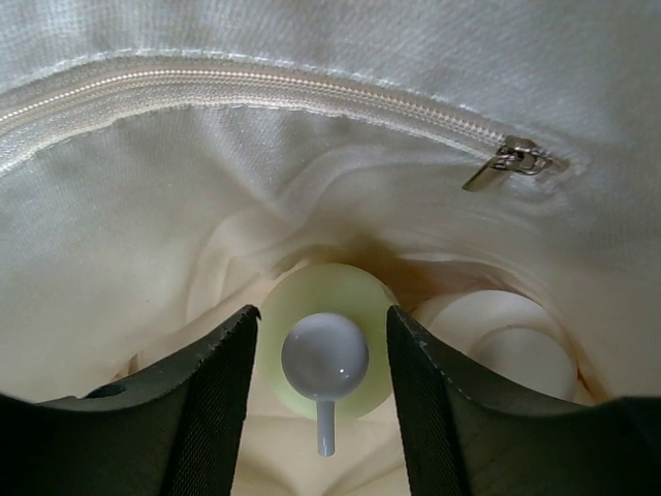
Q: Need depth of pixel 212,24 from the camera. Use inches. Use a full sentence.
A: From the lens, pixel 212,24 is about 3.2 in away.
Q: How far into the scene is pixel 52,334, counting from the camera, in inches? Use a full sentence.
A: Along the camera's viewing axis, pixel 52,334 is 6.4 in out.
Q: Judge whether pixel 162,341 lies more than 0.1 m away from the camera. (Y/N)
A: Y.
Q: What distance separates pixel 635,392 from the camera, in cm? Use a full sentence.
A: Seen from the camera, pixel 635,392 lies at a depth of 15.4 cm.
